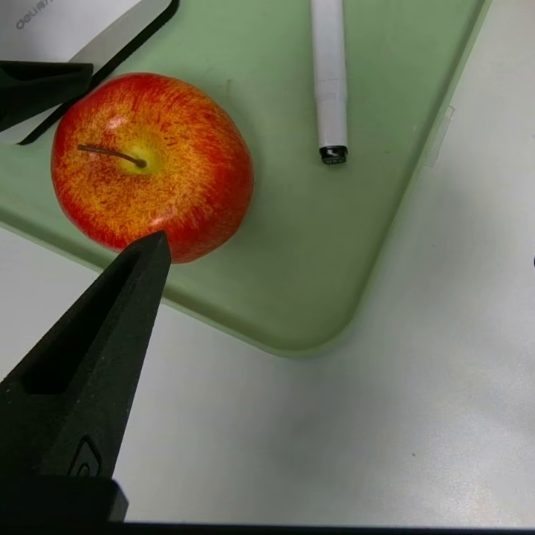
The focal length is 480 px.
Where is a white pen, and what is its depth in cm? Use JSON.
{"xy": [330, 47], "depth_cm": 22.5}
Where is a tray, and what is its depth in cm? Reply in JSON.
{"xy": [277, 287], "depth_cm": 23.8}
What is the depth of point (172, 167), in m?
0.180
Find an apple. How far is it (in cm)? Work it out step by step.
Location: (151, 162)
Opposite edges: (53, 144), (252, 186)
Span in pixels = √((252 - 53)² + (186 - 144)²) = 203 px
True span ≈ 7.8 cm
Depth = focal length × true span / span in pixels = 480 × 7.8 / 203 = 18.4 cm
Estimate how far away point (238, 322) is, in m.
0.241
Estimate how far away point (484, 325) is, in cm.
22.1
